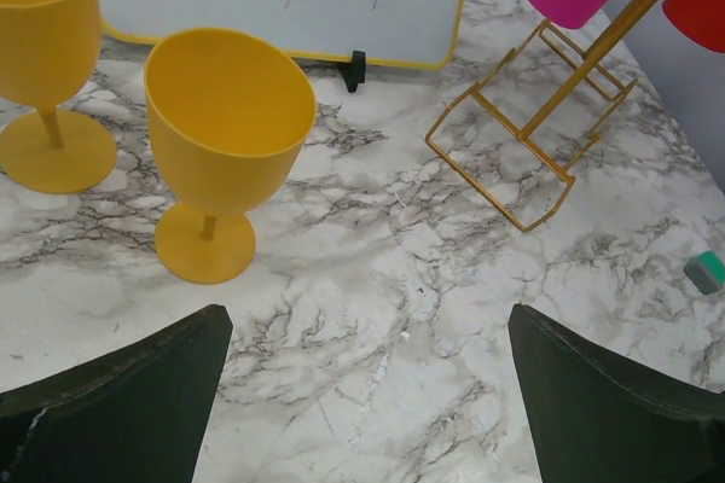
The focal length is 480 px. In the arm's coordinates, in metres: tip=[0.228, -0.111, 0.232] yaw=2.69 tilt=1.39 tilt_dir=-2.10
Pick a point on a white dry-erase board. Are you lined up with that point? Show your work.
White dry-erase board: at (318, 9)
Going straight down, the gripper lands at: (254, 423)
Offset right in the image ≈ 0.000 m
Offset up in the image ≈ 0.365 m
Image right, in the arm's axes = (cos(yaw), sin(yaw)) = (cos(2.69), sin(2.69)) = (-0.900, 0.436)
Image up, in the arm's axes = (-sin(yaw), cos(yaw)) = (-0.436, -0.900)
Move = offset right × image right + offset up × image up = 0.000 × (-0.900, 0.436) + 0.365 × (-0.436, -0.900) = (-0.159, -0.329) m
Goal = tip + move = (0.228, -0.111) + (-0.159, -0.329) = (0.069, -0.440) m
Length of the move = √((-0.159)² + (-0.329)²) = 0.365 m
Lined up (within 0.02 m)? 0.365 ≥ 0.02, so no
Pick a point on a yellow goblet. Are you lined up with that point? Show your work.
Yellow goblet: at (232, 104)
Going straight down, the gripper lands at: (254, 423)
Offset right in the image ≈ -0.054 m
Offset up in the image ≈ 0.160 m
Image right, in the arm's axes = (cos(yaw), sin(yaw)) = (cos(2.69), sin(2.69)) = (-0.900, 0.436)
Image up, in the arm's axes = (-sin(yaw), cos(yaw)) = (-0.436, -0.900)
Move = offset right × image right + offset up × image up = -0.054 × (-0.900, 0.436) + 0.160 × (-0.436, -0.900) = (-0.021, -0.168) m
Goal = tip + move = (0.228, -0.111) + (-0.021, -0.168) = (0.207, -0.279) m
Length of the move = √((-0.021)² + (-0.168)²) = 0.169 m
Lined up (within 0.02 m)? 0.169 ≥ 0.02, so no
